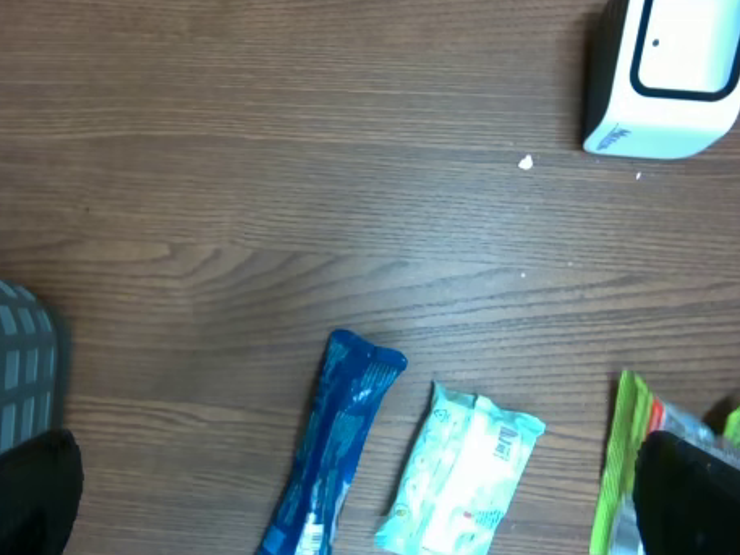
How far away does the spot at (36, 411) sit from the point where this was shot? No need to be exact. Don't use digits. thirty-four centimetres
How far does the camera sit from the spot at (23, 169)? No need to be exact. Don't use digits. forty-one centimetres
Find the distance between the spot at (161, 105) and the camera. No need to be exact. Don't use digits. forty-two centimetres
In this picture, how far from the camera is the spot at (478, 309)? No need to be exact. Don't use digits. forty-one centimetres
